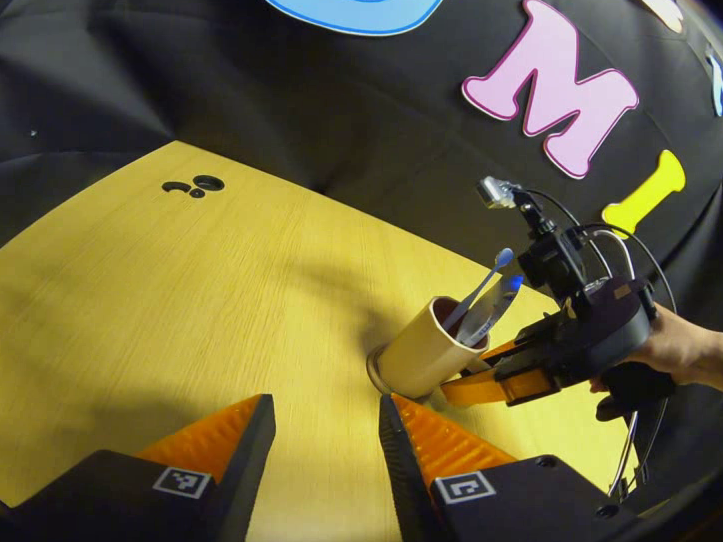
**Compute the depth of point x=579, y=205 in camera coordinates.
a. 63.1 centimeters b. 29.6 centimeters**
a.

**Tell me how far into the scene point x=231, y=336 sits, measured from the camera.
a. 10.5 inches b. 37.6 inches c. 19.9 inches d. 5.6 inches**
a.

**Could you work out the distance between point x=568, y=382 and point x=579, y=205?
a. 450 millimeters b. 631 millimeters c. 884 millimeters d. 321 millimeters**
b.

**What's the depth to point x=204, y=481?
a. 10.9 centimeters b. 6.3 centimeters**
b.

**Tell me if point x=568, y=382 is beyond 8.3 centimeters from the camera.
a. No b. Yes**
b.

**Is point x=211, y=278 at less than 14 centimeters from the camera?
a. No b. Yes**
a.

